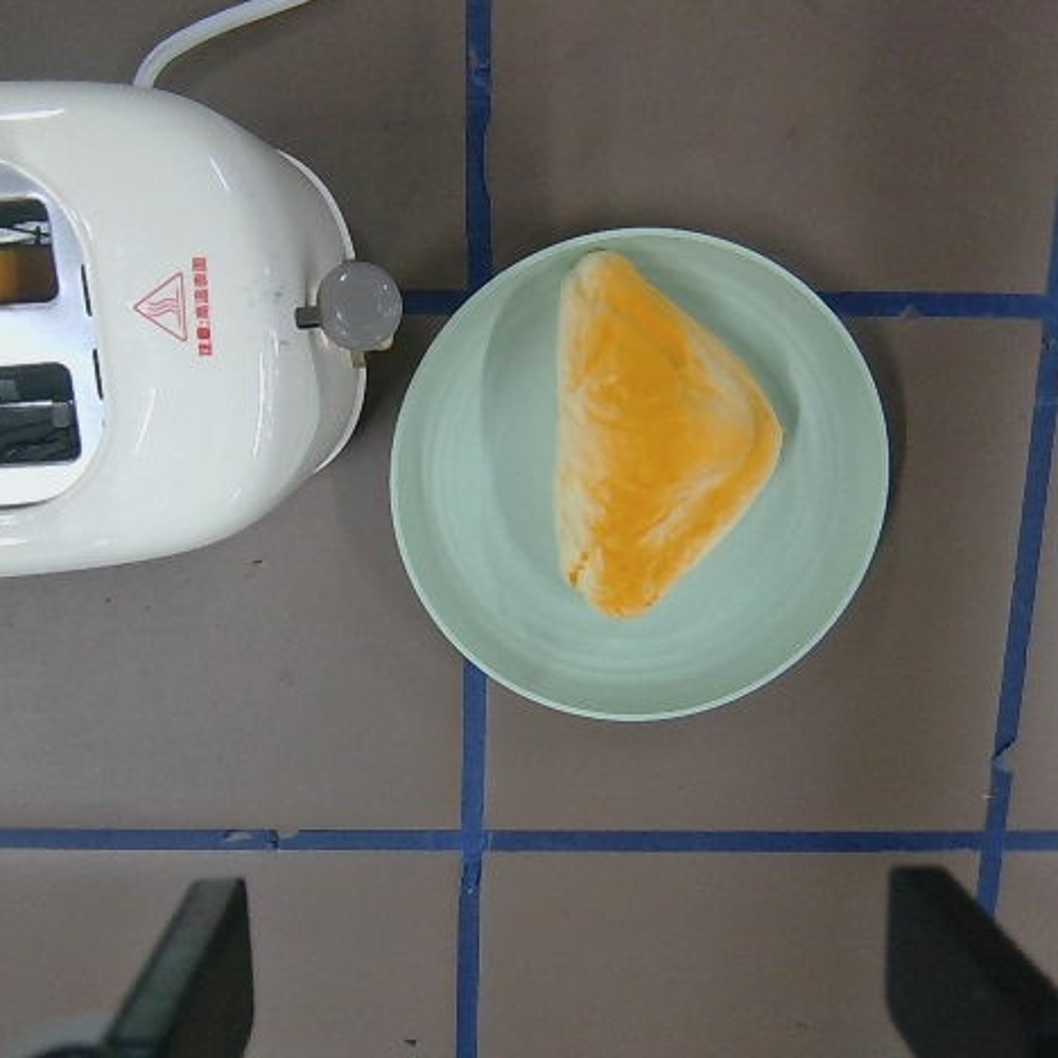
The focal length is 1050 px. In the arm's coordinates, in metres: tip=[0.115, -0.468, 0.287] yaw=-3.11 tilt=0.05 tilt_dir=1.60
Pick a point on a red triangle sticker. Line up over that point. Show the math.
Red triangle sticker: pixel (166, 306)
Spot straight below the gripper: (514, 560)
Gap right in the image ≈ -0.092 m
Gap up in the image ≈ 0.098 m
Image right, in the arm's axes = (cos(yaw), sin(yaw)) = (cos(-3.11), sin(-3.11)) = (-1.000, -0.032)
Image up, in the arm's axes = (-sin(yaw), cos(yaw)) = (0.032, -1.000)
Move = gap right × image right + gap up × image up = -0.092 × (-1.000, -0.032) + 0.098 × (0.032, -1.000) = (0.095, -0.095) m
Goal = tip + move = (0.115, -0.468) + (0.095, -0.095) = (0.210, -0.563) m
Length of the move = √(0.095² + (-0.095)²) = 0.134 m
Lined up before moving (within 0.02 m)? 0.134 ≥ 0.02, so no
